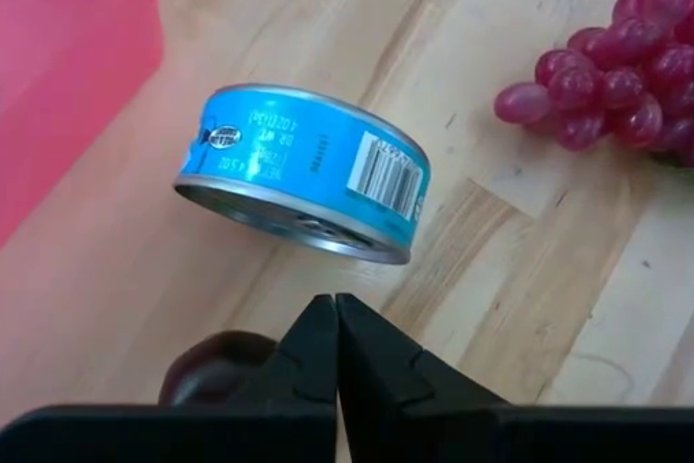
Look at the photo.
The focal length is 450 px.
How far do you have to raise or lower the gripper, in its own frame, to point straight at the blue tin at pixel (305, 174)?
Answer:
3 centimeters up
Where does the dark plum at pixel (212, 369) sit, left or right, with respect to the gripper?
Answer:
Left
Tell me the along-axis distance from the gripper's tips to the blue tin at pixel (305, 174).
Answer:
Roughly 2 centimeters
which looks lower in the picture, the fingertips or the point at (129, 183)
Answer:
The fingertips
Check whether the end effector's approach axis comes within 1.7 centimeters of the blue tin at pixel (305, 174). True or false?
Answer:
False
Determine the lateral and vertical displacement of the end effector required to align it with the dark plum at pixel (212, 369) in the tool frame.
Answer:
4 centimeters left / 4 centimeters down
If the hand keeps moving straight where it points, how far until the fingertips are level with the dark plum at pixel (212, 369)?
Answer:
Roughly 3 centimeters
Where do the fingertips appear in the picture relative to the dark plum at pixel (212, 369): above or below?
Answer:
Above
